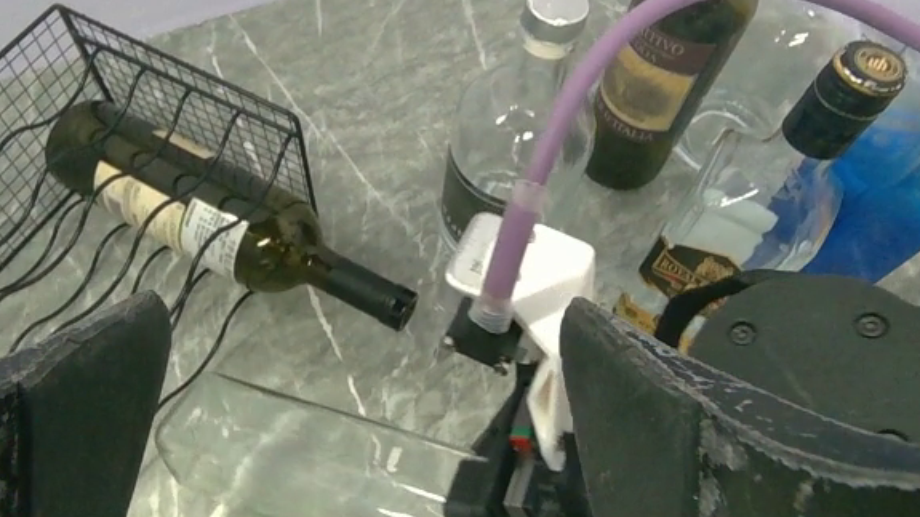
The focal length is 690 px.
> Explaining to a person looking back at the camera: is the labelled bottle at (x=504, y=109) on their left or right relative to the label at (x=660, y=64)? Answer in JSON.
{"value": "right"}
> Which direction, left or right from the camera's perspective, does the label at (x=660, y=64) travel if someone pushes it directly toward the labelled bottle at (x=504, y=109)? Answer in JSON.
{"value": "left"}
